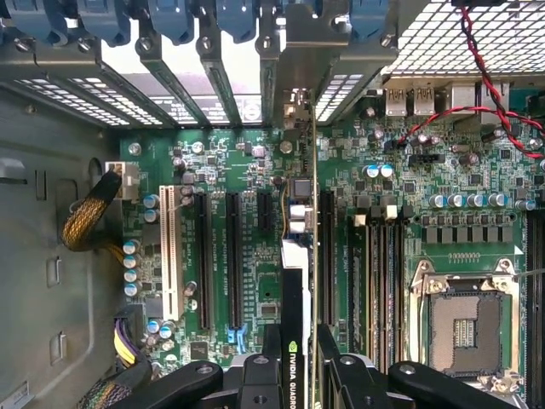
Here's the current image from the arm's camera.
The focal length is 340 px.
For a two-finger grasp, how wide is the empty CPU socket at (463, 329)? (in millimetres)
About 50 millimetres, judging by the image.
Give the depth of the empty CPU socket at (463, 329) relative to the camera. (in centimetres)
Its depth is about 22.8 centimetres.
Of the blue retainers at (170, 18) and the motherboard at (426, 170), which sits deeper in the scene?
The motherboard is farther.
